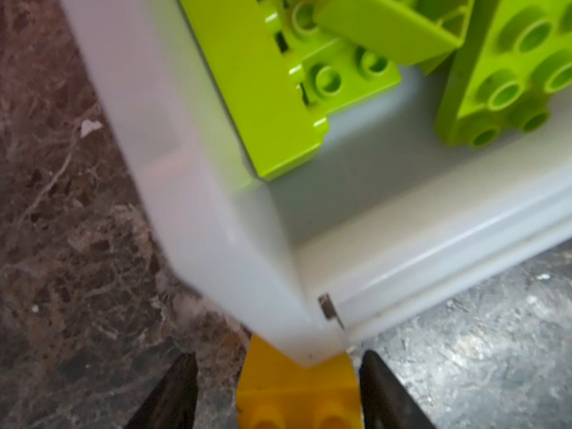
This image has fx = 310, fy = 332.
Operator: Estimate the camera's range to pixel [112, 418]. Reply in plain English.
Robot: Pixel [112, 418] has a depth from the camera of 4.8 inches.
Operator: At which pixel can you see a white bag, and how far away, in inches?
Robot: I don't see any white bag in this image.
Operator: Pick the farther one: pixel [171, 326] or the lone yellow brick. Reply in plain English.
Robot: Depth comparison of pixel [171, 326] and the lone yellow brick: the farther is pixel [171, 326].
